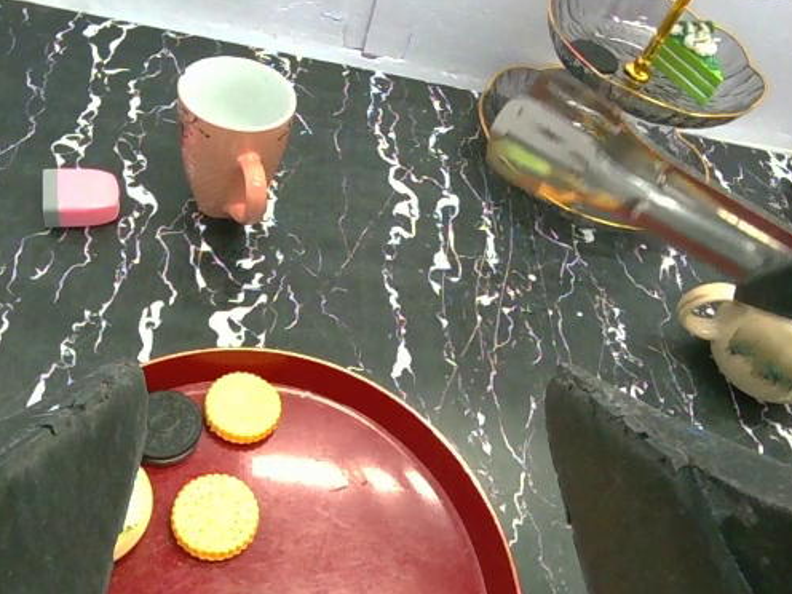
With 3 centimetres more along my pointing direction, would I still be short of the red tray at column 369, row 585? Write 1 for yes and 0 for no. 1
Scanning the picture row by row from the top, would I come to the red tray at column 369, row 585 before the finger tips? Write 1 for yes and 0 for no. 0
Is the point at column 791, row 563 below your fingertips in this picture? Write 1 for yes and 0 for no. 1
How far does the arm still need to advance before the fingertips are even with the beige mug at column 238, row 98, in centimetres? 33.5 centimetres
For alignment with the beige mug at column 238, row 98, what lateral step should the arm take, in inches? left by 3.1 inches
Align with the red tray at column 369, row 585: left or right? right
